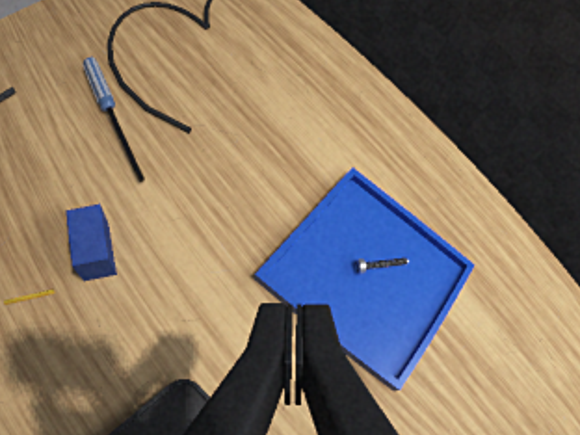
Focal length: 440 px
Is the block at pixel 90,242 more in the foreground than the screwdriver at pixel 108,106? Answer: yep
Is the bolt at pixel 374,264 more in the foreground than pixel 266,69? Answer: yep
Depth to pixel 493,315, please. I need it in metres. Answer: approximately 0.336 m
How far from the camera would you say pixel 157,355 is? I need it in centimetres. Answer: approximately 27.7 cm
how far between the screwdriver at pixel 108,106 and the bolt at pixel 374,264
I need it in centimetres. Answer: approximately 25.0 cm
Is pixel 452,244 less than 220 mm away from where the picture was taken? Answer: nope
